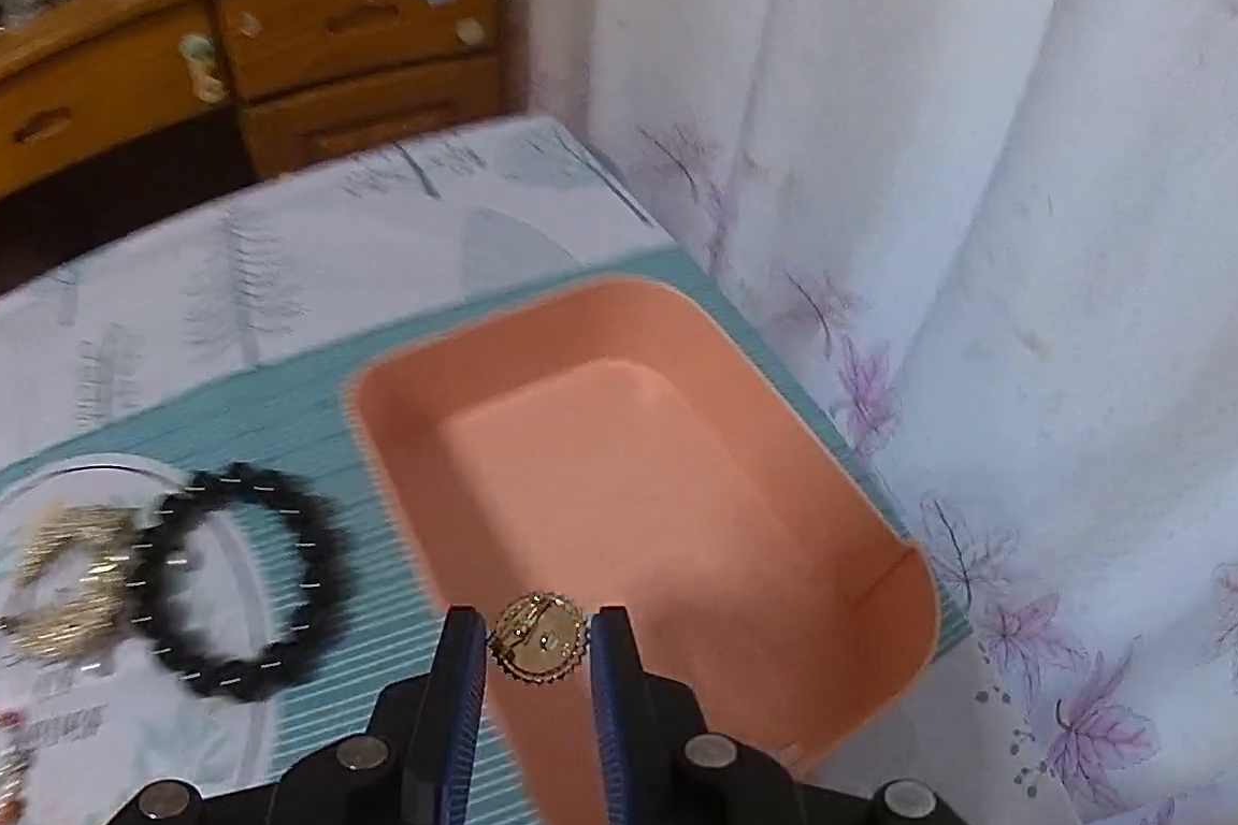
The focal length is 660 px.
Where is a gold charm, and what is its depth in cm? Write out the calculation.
Pixel: (542, 631)
Opposite edges: (519, 680), (561, 596)
Size in the image = sqrt((561 - 519)**2 + (680 - 596)**2) = 94 px
Physical size ~ 1.9 cm
Depth = focal length * physical size / size in the image = 660 * 1.9 / 94 = 13.3 cm
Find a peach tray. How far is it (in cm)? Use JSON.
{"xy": [589, 442], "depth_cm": 25.6}
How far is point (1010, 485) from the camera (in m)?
0.290
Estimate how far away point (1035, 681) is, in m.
0.349
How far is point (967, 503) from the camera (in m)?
0.323
